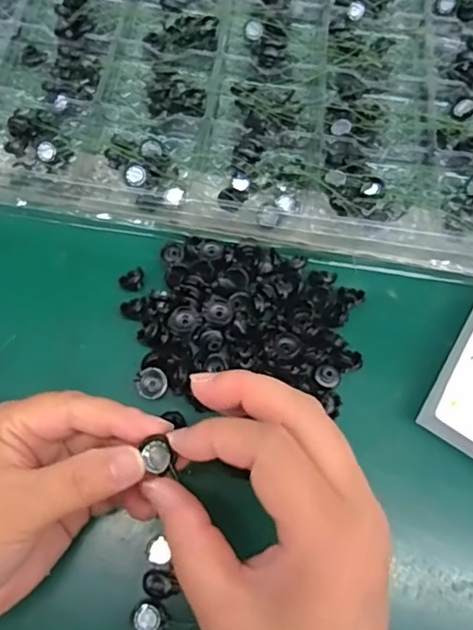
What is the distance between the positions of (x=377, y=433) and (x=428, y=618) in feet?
0.293

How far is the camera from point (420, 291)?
35.1cm

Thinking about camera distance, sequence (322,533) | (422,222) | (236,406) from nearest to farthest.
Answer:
(322,533), (236,406), (422,222)

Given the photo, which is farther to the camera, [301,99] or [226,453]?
[301,99]

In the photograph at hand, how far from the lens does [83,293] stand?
328 mm

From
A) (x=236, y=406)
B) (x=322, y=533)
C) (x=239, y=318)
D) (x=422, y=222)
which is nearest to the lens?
(x=322, y=533)

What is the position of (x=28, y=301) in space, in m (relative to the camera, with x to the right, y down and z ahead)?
(-0.124, -0.008, 0.322)

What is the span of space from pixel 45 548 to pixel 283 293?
0.592ft

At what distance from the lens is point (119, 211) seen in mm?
349

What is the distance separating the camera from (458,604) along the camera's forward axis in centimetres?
30.0

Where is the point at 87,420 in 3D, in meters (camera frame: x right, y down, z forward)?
(-0.061, 0.043, 0.228)

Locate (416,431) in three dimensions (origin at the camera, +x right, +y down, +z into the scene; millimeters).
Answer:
(98, 63, 323)

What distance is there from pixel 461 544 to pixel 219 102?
296 millimetres

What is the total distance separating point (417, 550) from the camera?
307 millimetres

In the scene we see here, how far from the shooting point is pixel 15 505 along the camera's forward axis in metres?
0.209

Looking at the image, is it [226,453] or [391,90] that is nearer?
[226,453]

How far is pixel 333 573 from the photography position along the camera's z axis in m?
0.182

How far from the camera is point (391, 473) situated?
0.317 m

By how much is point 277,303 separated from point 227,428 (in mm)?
137

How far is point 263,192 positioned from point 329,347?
0.105 meters

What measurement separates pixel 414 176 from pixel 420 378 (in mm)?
126

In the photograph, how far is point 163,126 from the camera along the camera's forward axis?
36.3 centimetres
